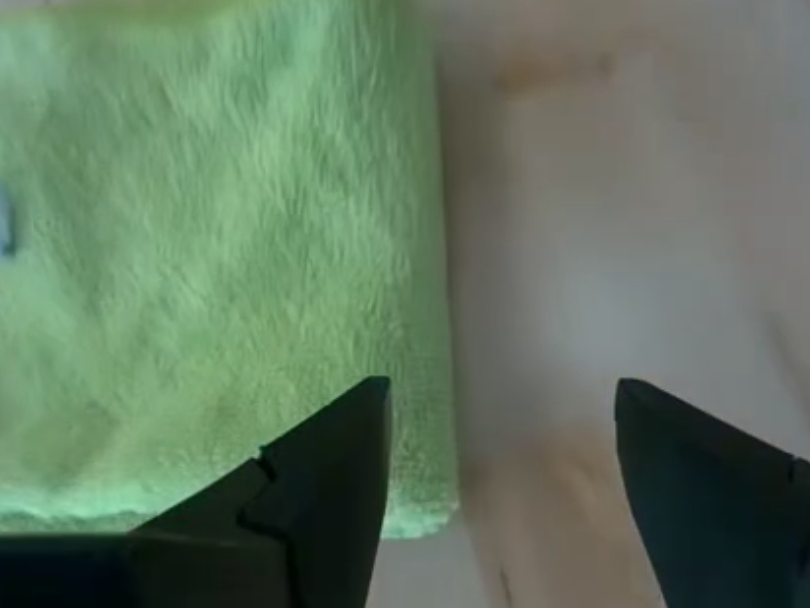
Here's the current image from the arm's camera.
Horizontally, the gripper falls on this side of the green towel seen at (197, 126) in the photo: right
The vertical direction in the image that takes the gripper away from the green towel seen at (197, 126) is down.
